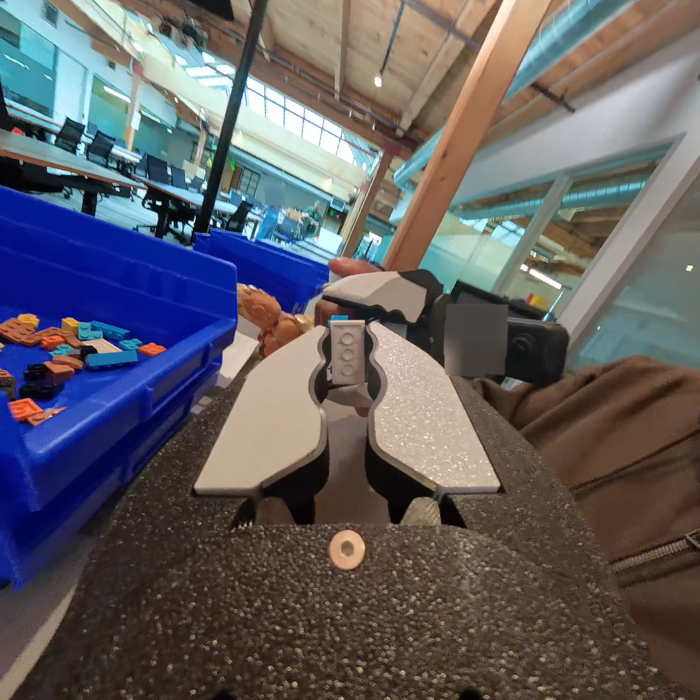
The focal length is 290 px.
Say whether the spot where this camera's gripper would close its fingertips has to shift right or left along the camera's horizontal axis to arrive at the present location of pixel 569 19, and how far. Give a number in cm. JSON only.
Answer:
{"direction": "right", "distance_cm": 125.0}

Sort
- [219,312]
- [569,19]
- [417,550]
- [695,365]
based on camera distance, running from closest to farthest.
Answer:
[417,550], [219,312], [695,365], [569,19]

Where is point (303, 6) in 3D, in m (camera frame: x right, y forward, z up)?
(-0.585, 3.726, 4.354)

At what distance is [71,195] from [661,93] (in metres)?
6.25

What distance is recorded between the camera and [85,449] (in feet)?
0.42

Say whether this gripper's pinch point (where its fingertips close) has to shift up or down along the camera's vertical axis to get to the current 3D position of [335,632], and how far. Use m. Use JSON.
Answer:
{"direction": "down", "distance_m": 0.049}

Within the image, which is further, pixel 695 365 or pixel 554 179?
pixel 554 179

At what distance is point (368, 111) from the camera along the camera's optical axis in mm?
4933

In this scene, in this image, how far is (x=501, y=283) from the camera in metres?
2.87

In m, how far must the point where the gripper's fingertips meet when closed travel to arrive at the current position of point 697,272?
2.32

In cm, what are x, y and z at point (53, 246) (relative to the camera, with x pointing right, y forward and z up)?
(-26.5, 26.2, 9.3)

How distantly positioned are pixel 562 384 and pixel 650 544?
196mm

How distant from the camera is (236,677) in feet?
0.12

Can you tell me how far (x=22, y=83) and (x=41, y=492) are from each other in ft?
26.09

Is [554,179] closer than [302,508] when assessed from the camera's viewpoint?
No

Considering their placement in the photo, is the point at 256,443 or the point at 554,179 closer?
the point at 256,443

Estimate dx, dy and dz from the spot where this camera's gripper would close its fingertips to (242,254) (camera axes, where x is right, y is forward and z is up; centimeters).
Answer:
(-26.6, 58.3, 22.7)

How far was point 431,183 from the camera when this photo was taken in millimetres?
1546

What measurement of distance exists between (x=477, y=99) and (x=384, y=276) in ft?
5.97

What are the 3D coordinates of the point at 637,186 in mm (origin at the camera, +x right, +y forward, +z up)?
(2649, 2710, 1505)

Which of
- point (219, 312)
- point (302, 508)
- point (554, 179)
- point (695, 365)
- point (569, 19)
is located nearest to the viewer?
point (302, 508)

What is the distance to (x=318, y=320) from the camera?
0.26m

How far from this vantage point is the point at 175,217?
4026 millimetres

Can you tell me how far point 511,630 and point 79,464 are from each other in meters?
0.16

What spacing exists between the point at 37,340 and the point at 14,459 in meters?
0.19

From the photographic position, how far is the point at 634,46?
231.3cm

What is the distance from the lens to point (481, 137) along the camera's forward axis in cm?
149.2
